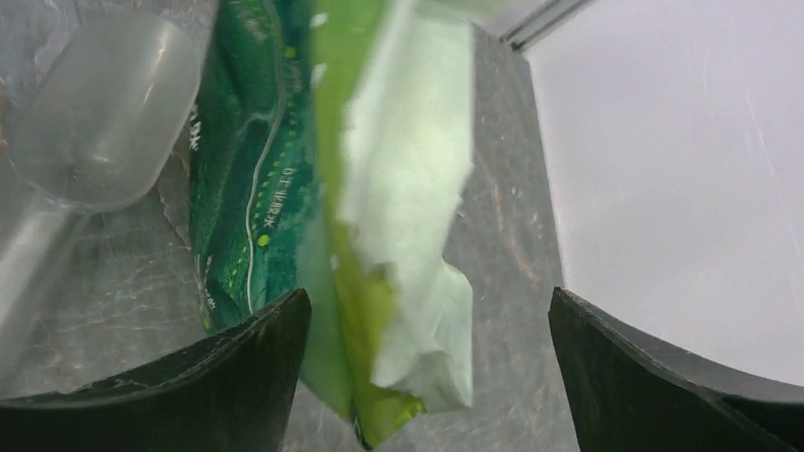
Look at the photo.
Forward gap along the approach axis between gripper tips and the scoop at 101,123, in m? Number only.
0.139
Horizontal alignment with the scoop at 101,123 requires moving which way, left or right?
left
